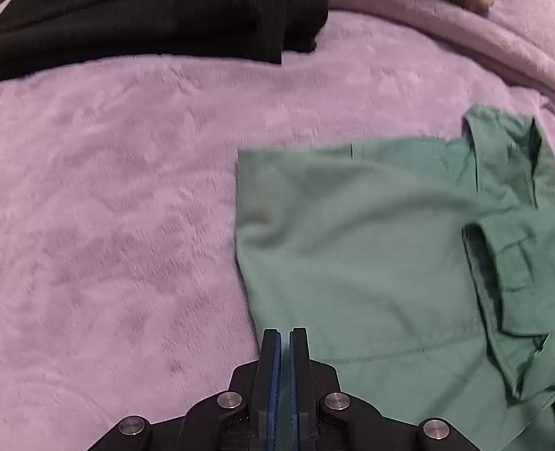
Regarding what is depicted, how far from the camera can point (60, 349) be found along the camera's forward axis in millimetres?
119

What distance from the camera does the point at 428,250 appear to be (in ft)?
0.538

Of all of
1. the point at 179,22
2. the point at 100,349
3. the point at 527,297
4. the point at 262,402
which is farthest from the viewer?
the point at 179,22

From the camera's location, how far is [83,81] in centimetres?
19.3

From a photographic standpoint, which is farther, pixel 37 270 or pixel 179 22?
pixel 179 22

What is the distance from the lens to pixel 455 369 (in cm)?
13.5

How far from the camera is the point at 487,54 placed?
36.3cm

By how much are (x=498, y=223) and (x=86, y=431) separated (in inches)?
11.01

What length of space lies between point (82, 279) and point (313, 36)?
0.273 metres

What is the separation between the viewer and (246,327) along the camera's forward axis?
5.68 inches

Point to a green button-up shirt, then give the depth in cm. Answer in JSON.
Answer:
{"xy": [361, 256], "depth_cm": 15.5}

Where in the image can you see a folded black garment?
(142,0)

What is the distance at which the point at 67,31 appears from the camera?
18.3 cm

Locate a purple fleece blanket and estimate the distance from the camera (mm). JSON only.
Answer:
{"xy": [79, 214], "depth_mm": 152}

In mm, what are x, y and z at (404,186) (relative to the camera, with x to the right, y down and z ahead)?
(75, -24, 172)

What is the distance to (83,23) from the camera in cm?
18.7

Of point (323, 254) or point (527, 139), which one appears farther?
point (527, 139)

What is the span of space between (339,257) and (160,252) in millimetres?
92

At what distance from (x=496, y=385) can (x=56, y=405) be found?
0.809 ft

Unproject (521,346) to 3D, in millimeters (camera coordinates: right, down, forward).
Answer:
(158, 74, 143)
